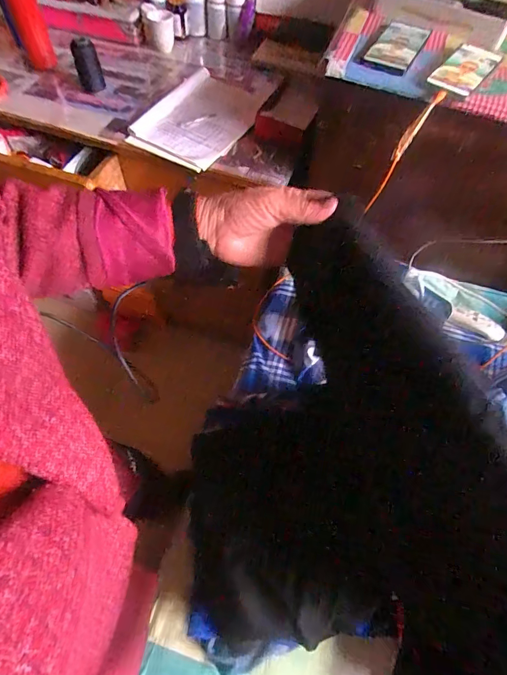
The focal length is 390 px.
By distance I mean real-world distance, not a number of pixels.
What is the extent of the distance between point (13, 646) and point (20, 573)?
0.017 meters

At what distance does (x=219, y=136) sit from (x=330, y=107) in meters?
0.241

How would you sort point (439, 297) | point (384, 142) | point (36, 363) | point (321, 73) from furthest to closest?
1. point (439, 297)
2. point (384, 142)
3. point (321, 73)
4. point (36, 363)

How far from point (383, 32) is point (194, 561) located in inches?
36.26

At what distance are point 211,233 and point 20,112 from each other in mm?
839

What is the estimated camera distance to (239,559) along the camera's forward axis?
1.960 feet

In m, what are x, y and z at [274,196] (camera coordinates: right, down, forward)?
(0.018, -0.120, 0.332)

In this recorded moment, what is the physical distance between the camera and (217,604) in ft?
1.831

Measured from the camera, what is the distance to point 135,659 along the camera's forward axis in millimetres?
408

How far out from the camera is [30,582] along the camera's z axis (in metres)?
0.115

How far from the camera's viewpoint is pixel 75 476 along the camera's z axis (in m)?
0.158

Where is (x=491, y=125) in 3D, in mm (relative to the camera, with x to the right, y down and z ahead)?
(363, -324, 590)

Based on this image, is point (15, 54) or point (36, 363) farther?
point (15, 54)

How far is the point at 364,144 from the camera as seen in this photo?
2.461 feet

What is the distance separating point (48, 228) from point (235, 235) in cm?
16.0

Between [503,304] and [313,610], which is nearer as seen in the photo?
[313,610]

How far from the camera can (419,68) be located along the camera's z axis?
615 mm

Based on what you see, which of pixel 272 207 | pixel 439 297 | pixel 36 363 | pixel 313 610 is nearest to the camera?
pixel 36 363

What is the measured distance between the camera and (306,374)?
0.756 metres

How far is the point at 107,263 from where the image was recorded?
0.348 m

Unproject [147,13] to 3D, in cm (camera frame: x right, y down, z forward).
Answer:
(-26.2, -79.9, 97.3)

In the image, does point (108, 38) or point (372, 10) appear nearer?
point (372, 10)

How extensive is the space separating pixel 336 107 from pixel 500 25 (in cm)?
27.8
